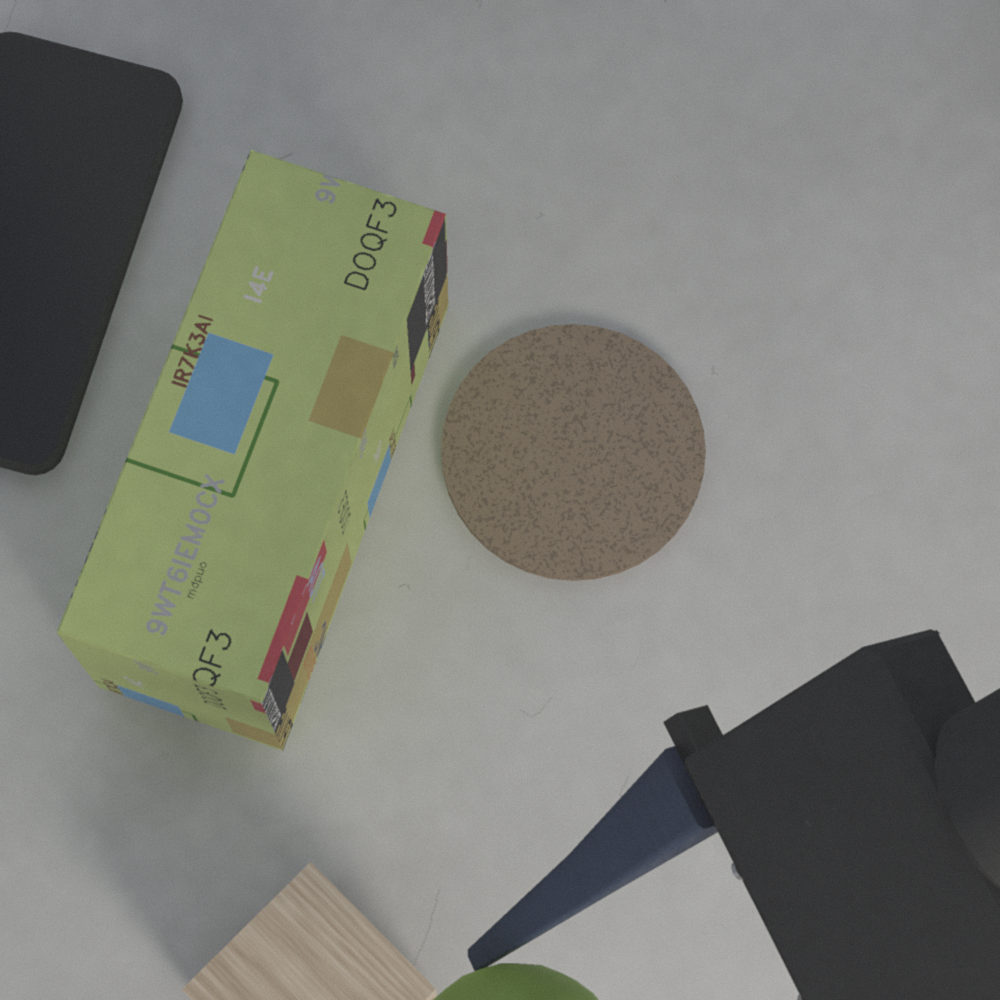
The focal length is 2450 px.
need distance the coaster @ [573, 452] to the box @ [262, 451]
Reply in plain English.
Just about 13.1 centimetres.
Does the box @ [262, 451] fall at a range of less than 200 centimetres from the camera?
yep
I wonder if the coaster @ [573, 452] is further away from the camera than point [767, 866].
yep
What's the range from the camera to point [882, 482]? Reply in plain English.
Estimated at 83.5 centimetres.
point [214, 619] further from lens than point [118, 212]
nope
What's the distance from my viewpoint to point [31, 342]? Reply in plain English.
Roughly 83.6 centimetres.
